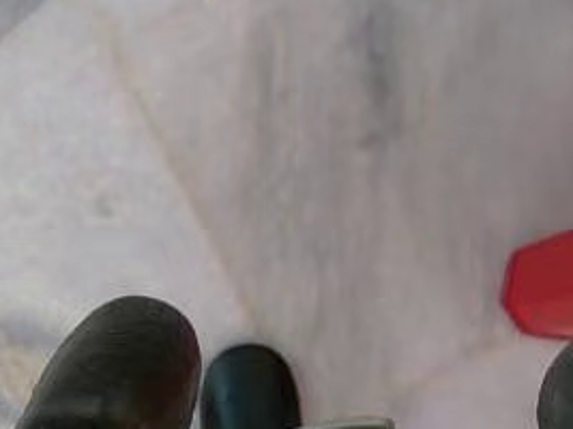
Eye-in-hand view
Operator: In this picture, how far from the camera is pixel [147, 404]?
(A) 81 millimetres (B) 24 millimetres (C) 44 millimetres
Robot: A
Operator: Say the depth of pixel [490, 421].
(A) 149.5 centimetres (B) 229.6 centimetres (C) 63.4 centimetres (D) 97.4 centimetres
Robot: C
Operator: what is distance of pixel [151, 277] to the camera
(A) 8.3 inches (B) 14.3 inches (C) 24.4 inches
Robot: C
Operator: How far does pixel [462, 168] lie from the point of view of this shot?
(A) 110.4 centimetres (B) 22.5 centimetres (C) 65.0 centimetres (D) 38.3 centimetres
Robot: C
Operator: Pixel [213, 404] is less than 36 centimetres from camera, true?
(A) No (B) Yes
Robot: A
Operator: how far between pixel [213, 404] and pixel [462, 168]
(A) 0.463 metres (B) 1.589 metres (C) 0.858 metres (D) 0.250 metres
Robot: D
